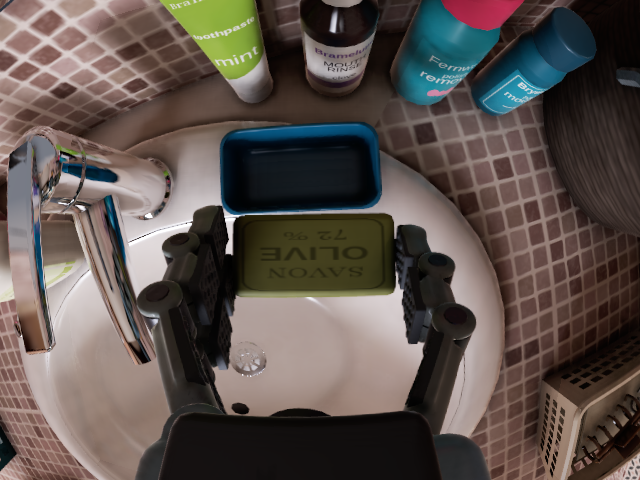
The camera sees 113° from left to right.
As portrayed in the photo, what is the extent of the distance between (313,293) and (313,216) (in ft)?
0.112

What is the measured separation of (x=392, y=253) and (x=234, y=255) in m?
0.071

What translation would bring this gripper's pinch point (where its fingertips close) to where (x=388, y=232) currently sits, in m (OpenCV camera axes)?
(0.034, -0.008, -0.002)

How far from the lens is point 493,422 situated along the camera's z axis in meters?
0.266

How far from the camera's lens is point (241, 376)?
1.247ft

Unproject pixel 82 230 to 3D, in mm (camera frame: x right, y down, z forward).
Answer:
(-138, -6, 154)

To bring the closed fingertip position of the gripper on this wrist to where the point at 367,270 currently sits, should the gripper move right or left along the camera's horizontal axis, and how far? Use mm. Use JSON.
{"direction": "right", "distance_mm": 24}

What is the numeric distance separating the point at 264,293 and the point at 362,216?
0.183 feet

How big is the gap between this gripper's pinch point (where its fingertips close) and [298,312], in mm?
237

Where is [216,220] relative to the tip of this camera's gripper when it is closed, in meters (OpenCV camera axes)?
(-0.039, -0.013, -0.019)

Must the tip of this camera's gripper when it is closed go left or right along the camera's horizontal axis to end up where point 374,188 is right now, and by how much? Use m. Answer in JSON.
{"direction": "right", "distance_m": 0.039}

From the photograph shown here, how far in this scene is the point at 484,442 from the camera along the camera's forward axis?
0.268m

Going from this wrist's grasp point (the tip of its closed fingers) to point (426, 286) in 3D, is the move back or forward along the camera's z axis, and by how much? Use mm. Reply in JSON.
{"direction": "back", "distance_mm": 38}

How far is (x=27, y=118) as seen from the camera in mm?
179

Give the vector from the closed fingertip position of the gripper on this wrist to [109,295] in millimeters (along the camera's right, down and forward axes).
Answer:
(-120, 28, 16)

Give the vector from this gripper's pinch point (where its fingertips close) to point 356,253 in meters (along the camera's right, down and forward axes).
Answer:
(0.019, 0.001, -0.003)

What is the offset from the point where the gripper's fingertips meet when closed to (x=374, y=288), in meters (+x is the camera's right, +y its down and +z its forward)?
(0.027, 0.016, -0.005)

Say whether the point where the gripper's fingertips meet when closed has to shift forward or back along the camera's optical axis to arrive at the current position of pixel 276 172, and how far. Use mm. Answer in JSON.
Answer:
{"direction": "forward", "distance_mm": 90}

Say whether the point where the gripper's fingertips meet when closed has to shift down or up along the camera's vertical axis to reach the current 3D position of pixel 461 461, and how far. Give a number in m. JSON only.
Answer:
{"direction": "down", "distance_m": 0.033}

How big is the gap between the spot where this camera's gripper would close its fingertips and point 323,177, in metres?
0.103
